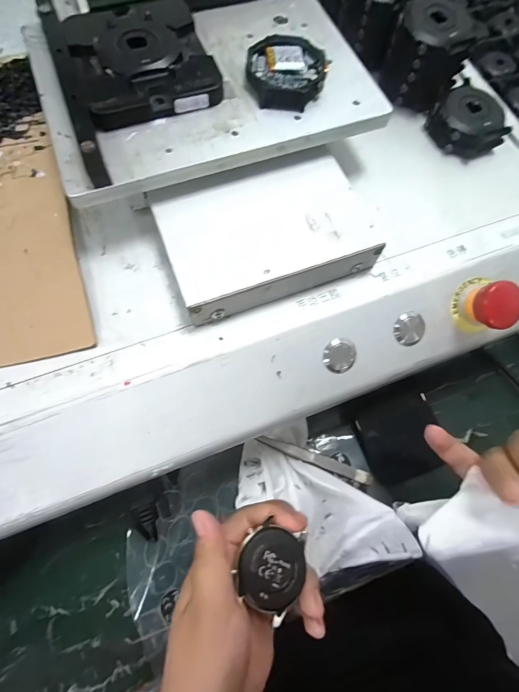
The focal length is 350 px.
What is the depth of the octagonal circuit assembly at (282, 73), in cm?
21.9
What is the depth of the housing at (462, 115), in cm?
25.8
